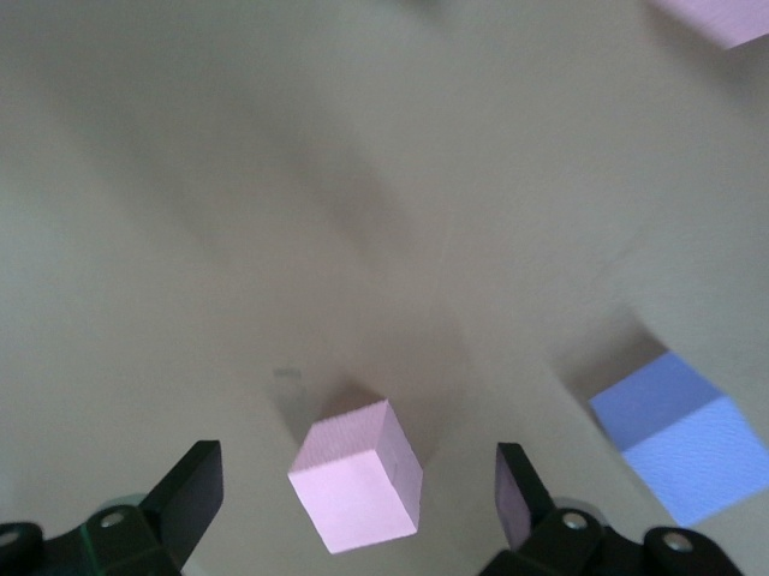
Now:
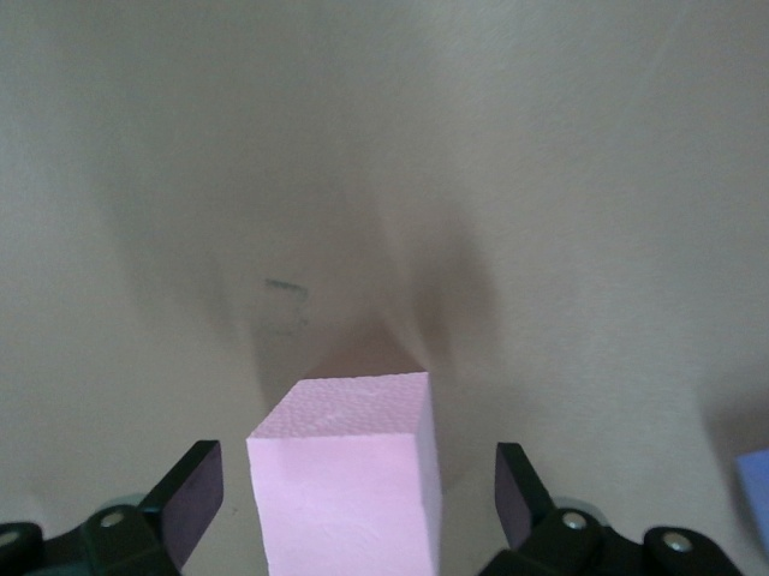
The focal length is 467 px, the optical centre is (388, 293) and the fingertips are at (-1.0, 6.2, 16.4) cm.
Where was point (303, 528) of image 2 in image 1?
[330, 515]
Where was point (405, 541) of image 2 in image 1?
[391, 507]
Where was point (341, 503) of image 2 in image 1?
[346, 496]
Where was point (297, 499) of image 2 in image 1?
[326, 499]
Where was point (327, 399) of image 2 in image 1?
[329, 435]
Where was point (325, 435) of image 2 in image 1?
[328, 461]
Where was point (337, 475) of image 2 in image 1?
[339, 483]
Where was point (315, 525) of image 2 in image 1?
[340, 510]
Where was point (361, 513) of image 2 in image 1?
[357, 498]
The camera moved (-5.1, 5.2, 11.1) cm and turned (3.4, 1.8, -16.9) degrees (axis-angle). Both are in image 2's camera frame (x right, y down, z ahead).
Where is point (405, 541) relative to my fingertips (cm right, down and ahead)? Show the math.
Same point in image 1: (391, 507)
Lens distortion: small
With the camera's turn undone = (391, 507) rotated by (-3.4, -1.8, 16.9) degrees = (308, 531)
Parallax in x = 308 − 405 = -97 px
Pixels from centre = 308 − 388 = -80 px
Depth = (focal length × move right − pixels from centre × move ahead) / parallax = (467 × (-5.1) − (-80) × 11.1) / (-97) = (-2381.7 − (-888)) / (-97) = -1493.7 / (-97) = 15.4 cm
Right of the camera = (x − centre x) × depth / focal length = (405 − 388) × 15.4 / 467 = 0.6 cm
Down from the camera = (y − centre y) × depth / focal length = (541 − 293) × 15.4 / 467 = 8.2 cm
From the fingertips = (right, down, depth) − fingertips = (0.6, 8.2, 15.4) − (-1.0, 6.2, 16.4) = (1.6, 2.0, -1.0) cm
Is that point where the fingertips would close? no
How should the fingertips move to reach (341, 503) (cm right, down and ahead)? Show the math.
Same point in image 1: (346, 496)
Lens distortion: small
With the camera's turn undone = (346, 496) rotated by (-3.4, -1.8, 16.9) degrees = (267, 507)
Parallax in x = 267 − 341 = -74 px
Pixels from centre = 267 − 388 = -121 px
Depth = (focal length × move right − pixels from centre × move ahead) / parallax = (467 × (-5.1) − (-121) × 11.1) / (-74) = (-2381.7 − (-1343.1)) / (-74) = -1038.6 / (-74) = 14.0 cm
Right of the camera = (x − centre x) × depth / focal length = (341 − 388) × 14.0 / 467 = -1.4 cm
Down from the camera = (y − centre y) × depth / focal length = (503 − 293) × 14.0 / 467 = 6.3 cm
From the fingertips = (right, down, depth) − fingertips = (-1.4, 6.3, 14.0) − (-1.0, 6.2, 16.4) = (-0.4, 0.1, -2.4) cm
Is that point where the fingertips would close? yes
